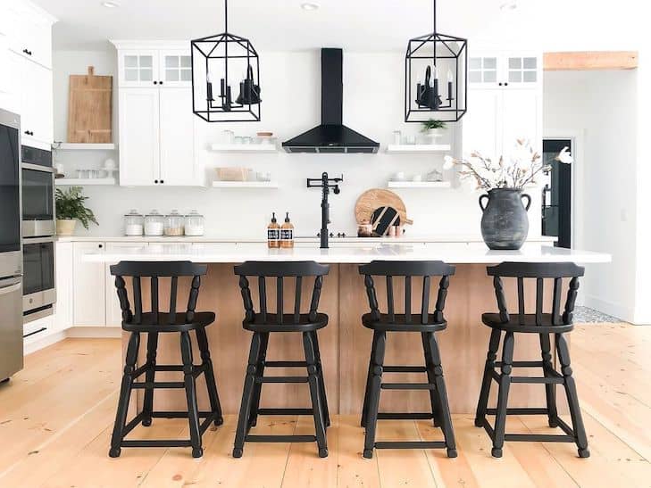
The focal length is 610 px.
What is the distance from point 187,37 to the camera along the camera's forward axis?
581 cm

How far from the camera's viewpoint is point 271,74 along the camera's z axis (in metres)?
6.27

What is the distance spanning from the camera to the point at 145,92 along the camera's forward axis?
587 centimetres

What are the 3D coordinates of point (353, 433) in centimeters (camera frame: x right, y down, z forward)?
(14, 98, 317)

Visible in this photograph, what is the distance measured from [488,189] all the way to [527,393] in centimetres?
118

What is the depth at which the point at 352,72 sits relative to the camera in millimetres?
6270

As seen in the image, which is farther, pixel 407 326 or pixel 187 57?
pixel 187 57

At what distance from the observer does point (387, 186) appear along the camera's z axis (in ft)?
20.5

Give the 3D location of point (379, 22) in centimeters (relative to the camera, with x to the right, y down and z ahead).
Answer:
(47, -193, 534)

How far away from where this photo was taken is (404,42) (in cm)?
592

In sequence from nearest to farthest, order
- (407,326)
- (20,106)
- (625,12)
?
(407,326)
(20,106)
(625,12)

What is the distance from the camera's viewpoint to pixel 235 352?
11.2ft

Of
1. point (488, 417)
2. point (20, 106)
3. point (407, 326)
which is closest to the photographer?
point (407, 326)

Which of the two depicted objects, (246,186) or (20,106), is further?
(246,186)

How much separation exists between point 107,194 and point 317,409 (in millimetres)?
4271

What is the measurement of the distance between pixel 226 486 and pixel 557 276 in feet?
5.63

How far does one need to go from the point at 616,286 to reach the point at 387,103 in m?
3.18

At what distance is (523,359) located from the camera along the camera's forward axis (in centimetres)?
342

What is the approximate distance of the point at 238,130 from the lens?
631 cm

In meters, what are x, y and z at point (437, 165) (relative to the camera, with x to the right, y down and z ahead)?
(1.14, -0.80, 6.27)

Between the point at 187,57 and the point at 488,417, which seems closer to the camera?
the point at 488,417

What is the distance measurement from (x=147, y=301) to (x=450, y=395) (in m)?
1.78

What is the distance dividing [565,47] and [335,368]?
14.5 ft
